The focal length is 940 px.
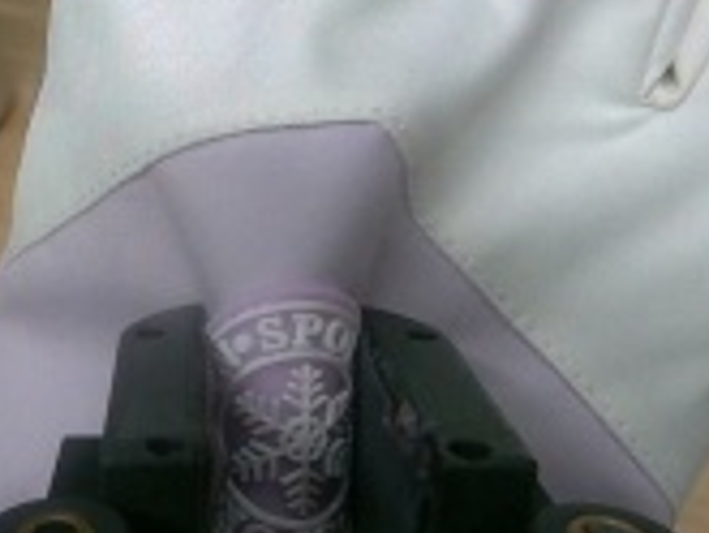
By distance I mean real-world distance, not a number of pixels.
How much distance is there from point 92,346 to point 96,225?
2.0 cm

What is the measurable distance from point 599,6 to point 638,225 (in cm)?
2.4

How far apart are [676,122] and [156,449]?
0.223ft

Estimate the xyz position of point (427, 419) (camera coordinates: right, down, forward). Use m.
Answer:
(0.006, 0.013, 0.081)

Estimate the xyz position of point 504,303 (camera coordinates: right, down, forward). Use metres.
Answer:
(0.017, 0.004, 0.113)

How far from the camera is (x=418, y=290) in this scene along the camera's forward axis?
0.112 meters

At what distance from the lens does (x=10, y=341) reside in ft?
0.406

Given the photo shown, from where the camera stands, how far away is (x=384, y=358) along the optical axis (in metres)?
0.093

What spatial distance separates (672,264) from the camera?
11.6 centimetres

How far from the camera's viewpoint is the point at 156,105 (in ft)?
0.333

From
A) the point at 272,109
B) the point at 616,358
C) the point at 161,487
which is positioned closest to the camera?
the point at 161,487

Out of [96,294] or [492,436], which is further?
[96,294]

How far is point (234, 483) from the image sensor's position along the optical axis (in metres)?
0.093

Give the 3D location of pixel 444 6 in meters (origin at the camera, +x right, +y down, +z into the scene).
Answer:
(0.009, -0.027, 0.102)

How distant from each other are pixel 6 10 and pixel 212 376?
13.70 inches

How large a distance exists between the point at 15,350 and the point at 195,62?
0.050 meters

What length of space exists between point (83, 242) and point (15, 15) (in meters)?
0.317

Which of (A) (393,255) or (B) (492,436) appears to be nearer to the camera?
(B) (492,436)

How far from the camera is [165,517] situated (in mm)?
73

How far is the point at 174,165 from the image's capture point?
99 millimetres

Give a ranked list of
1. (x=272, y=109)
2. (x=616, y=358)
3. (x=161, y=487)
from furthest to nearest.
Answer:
(x=616, y=358), (x=272, y=109), (x=161, y=487)

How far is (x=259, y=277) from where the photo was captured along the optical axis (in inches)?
3.86

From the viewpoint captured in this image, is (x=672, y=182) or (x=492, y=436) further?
(x=672, y=182)
